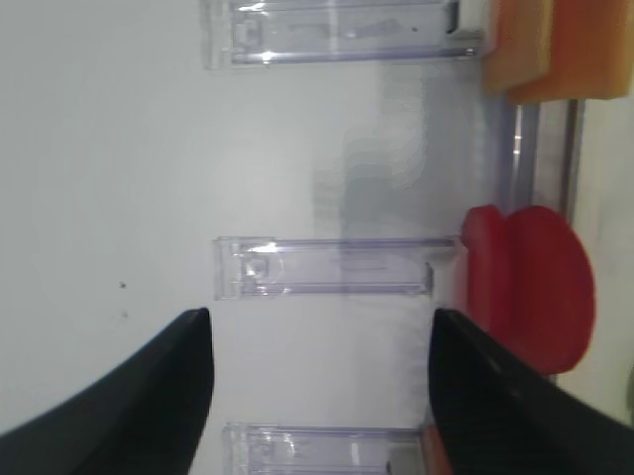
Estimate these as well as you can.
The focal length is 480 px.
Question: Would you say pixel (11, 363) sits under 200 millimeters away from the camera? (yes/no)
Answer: No

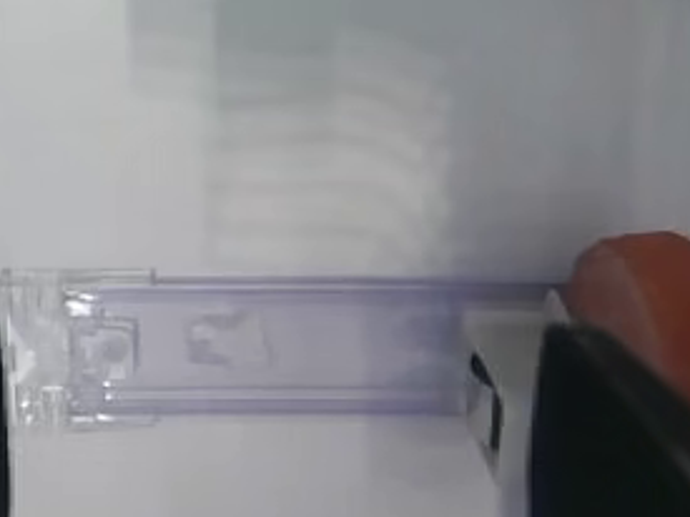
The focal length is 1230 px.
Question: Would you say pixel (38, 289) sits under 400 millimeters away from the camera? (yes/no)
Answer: Yes

